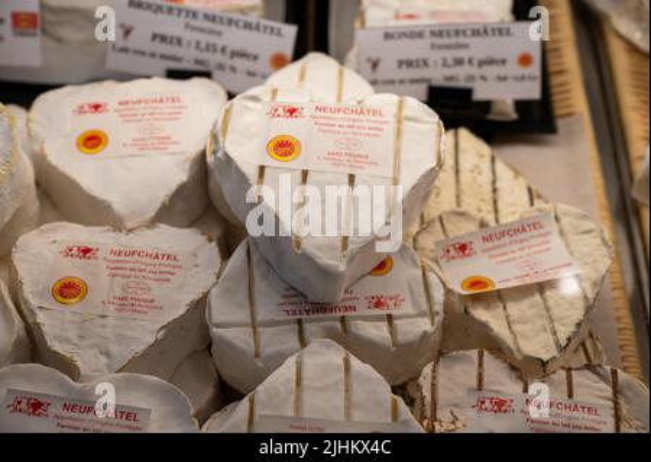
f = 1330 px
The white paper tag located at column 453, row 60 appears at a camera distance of 74.1 centimeters.
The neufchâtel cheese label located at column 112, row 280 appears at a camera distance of 60.2 centimeters.
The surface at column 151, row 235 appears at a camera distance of 62.1 centimeters.
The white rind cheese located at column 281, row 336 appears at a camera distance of 59.3 centimeters.
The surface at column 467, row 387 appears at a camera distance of 57.0 centimeters.
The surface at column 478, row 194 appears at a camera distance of 69.9 centimeters.
